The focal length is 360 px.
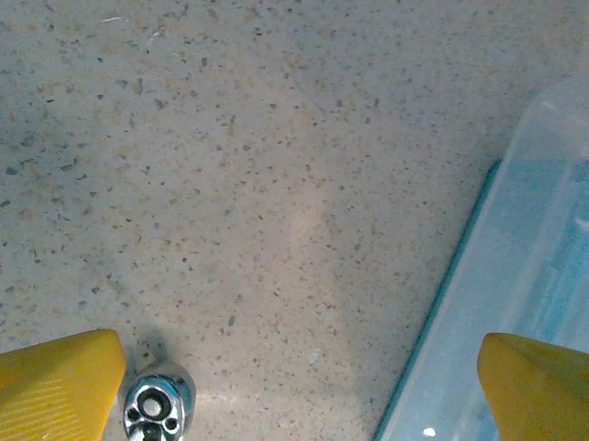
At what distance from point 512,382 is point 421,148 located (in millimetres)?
172

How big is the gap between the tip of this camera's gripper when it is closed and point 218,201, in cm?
8.9

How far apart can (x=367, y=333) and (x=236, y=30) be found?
191 mm

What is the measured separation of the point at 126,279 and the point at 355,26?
0.540 ft

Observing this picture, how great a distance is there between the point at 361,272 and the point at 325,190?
0.060m

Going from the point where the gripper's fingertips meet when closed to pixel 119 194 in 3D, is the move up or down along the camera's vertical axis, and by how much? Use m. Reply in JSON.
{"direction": "up", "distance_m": 0.044}

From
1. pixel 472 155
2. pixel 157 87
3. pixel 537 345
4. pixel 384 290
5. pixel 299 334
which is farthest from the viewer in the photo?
pixel 472 155

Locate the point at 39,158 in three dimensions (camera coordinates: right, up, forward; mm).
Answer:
(-89, 22, 124)

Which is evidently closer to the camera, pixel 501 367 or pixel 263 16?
pixel 501 367

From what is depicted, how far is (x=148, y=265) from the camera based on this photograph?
151mm

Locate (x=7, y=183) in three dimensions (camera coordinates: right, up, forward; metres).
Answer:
(-0.098, 0.013, 0.121)

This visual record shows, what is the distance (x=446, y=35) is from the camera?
0.220 m

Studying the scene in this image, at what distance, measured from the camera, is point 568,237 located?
268 mm

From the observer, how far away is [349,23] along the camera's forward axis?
0.181 metres

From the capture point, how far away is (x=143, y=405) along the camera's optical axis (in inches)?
5.68

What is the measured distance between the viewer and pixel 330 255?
204 millimetres

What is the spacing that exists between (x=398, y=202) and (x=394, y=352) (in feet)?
0.358

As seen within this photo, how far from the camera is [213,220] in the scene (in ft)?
0.535

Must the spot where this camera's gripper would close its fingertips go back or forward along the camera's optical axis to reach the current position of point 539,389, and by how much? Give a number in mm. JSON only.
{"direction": "back", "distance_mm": 22}

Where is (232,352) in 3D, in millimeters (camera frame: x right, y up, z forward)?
(-32, -67, 182)

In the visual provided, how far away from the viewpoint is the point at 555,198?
0.278 metres

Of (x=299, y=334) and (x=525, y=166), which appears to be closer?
(x=299, y=334)

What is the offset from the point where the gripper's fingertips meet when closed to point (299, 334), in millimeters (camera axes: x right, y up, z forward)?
(2, -31, 110)

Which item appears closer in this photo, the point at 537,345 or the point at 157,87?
the point at 537,345

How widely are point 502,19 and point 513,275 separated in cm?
18.3

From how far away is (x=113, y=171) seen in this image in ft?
0.450

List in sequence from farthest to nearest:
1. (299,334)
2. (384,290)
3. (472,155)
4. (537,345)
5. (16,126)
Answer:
(472,155) → (384,290) → (299,334) → (16,126) → (537,345)
